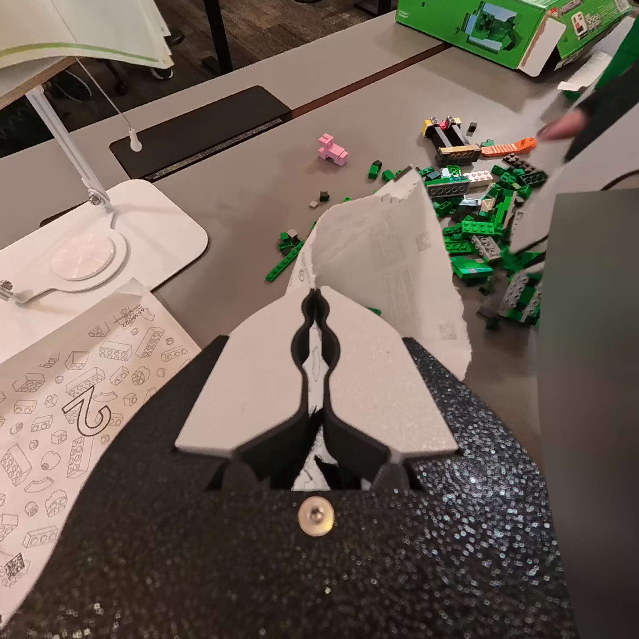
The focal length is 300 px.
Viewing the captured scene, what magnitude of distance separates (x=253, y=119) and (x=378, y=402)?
19.50 inches

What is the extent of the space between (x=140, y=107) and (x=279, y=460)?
1.925ft

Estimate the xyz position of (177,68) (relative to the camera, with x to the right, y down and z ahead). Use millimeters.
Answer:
(-916, -1613, 1830)

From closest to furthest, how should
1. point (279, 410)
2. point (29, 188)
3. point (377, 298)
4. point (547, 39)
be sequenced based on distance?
point (279, 410)
point (377, 298)
point (29, 188)
point (547, 39)

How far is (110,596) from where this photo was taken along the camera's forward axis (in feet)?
0.136

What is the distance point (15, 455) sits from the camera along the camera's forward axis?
233mm

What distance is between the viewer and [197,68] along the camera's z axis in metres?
1.835

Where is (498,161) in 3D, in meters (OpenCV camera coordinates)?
(0.238, -0.211, 0.394)

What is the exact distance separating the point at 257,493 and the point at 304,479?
7.82 inches

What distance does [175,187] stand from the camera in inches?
14.58

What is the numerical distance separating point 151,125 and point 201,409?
0.523m

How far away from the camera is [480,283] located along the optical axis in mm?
310

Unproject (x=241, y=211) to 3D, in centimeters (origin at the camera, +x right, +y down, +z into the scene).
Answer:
(-9.5, -13.2, 35.3)

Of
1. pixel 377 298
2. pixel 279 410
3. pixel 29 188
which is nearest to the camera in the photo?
pixel 279 410

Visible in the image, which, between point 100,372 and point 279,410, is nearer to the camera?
point 279,410

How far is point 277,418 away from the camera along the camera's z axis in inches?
2.78

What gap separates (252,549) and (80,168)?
400 mm

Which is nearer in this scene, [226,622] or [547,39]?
[226,622]

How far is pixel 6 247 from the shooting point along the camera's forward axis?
1.074ft

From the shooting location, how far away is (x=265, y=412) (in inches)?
2.82

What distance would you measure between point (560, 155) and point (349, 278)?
1.447 ft

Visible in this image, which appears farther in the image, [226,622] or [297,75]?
[297,75]

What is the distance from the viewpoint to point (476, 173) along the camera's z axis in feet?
1.200
